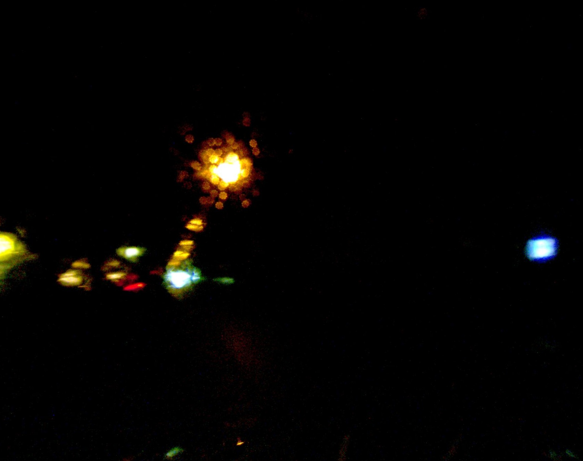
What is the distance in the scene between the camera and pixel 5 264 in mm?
11479

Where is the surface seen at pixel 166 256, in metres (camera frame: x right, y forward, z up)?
(-23.47, 70.89, -5.47)

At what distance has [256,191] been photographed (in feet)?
170

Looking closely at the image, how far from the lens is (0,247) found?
11503 millimetres

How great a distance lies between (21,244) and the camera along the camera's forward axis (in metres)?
10.7

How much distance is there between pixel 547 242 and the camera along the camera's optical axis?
10.7m

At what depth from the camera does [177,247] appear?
78498 mm

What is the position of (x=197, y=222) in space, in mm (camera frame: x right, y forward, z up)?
(-12515, 50760, 855)

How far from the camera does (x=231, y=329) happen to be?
32.0 feet

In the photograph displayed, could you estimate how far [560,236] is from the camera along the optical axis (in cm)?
978

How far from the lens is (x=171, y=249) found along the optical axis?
72.2 m
